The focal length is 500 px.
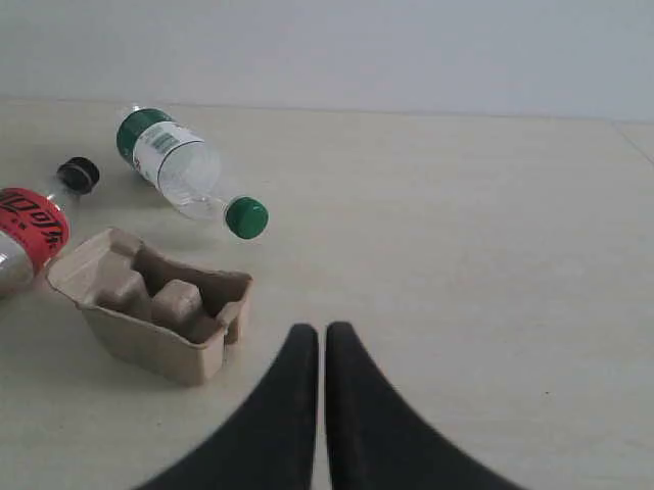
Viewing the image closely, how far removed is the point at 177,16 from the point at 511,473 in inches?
22.38

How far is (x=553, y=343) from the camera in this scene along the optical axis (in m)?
0.353

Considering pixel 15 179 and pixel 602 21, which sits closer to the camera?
pixel 15 179

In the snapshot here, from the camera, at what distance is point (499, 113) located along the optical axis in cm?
66.8

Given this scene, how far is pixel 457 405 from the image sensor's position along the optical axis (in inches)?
12.13

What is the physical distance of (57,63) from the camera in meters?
0.634

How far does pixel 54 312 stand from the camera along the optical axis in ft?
1.172

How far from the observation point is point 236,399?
1.003 feet

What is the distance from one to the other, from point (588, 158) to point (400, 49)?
25.4cm

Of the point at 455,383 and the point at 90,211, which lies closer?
the point at 455,383

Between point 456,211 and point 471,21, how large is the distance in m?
0.258

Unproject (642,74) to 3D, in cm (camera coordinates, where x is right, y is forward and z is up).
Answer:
(39.5, 63.3, 18.8)

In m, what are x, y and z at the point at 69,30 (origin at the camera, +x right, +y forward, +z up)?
(-0.305, 0.608, 0.233)

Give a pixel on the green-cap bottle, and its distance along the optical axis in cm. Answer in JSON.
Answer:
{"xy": [184, 168], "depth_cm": 45.2}

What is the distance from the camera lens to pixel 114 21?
1.975 feet

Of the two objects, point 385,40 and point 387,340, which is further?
point 385,40

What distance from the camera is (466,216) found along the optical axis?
0.476 metres

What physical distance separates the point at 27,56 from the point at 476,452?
661 mm
